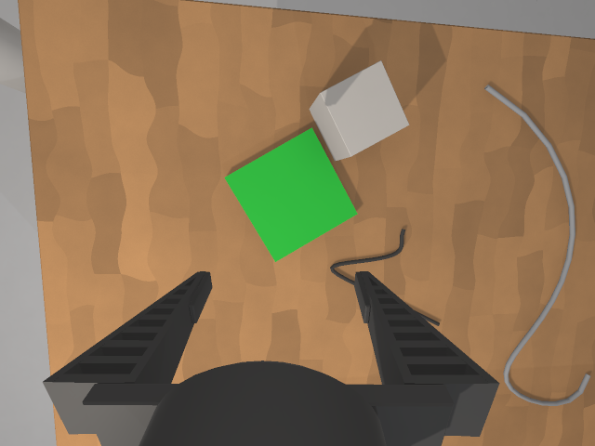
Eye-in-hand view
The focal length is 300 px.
I need the offset from my fingertips to the cube at (x=358, y=111) along my own left/right, up/down and forward/back axes. Roughly is fine.
Answer:
5 centimeters to the right, then 7 centimeters up, then 11 centimeters forward.
I need the offset from my fingertips to the spot at (x=97, y=145) along my own left/right, up/down and forward/back axes. Roughly is fine.
Answer:
16 centimeters to the left, then 4 centimeters up, then 13 centimeters forward.
I need the offset from my fingertips to the spot at (x=179, y=100) along my own left/right, up/down and forward/back axes. Roughly is fine.
Answer:
9 centimeters to the left, then 7 centimeters up, then 15 centimeters forward.
